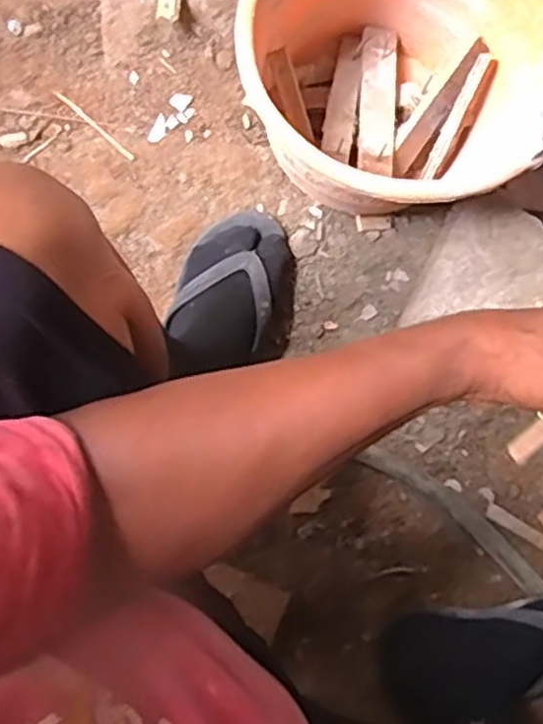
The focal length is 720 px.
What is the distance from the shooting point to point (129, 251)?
810 millimetres

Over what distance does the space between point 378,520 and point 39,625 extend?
1.901 ft

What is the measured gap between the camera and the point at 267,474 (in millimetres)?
377

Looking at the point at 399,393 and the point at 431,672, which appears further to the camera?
the point at 431,672

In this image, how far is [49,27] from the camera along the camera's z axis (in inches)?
30.96

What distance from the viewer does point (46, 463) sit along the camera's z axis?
13.22 inches

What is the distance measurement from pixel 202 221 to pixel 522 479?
1.510ft

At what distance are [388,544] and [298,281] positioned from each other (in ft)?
1.004

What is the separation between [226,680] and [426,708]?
51.7cm

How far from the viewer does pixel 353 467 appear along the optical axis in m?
0.842

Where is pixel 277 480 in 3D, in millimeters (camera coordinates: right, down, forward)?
(3, 56, 384)

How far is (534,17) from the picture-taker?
2.107 ft

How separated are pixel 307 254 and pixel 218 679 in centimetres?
49.8

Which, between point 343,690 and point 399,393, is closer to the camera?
point 399,393

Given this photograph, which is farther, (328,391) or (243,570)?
(243,570)

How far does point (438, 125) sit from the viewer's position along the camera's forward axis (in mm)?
724

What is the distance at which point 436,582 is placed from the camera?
2.800 feet

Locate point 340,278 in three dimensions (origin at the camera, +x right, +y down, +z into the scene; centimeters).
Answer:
(7.7, -9.7, 80.4)

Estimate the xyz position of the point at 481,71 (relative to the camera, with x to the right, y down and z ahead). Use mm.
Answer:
(215, -296, 690)

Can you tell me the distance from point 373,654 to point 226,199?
1.694 feet

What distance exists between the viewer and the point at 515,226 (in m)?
0.714
